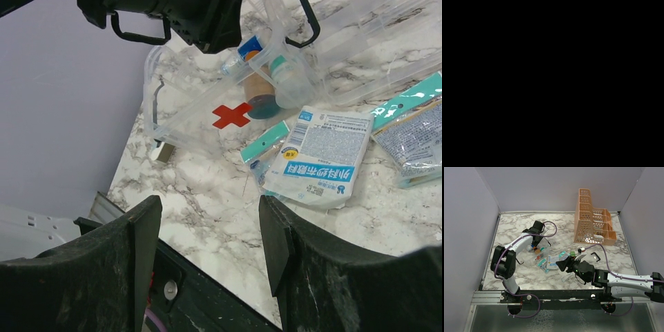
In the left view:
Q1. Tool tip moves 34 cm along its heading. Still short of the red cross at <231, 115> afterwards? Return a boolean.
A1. false

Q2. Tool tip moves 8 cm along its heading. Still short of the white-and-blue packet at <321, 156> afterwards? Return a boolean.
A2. true

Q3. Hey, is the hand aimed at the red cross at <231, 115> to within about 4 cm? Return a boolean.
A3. false

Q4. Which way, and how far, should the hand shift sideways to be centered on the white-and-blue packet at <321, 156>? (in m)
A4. right 0.117 m

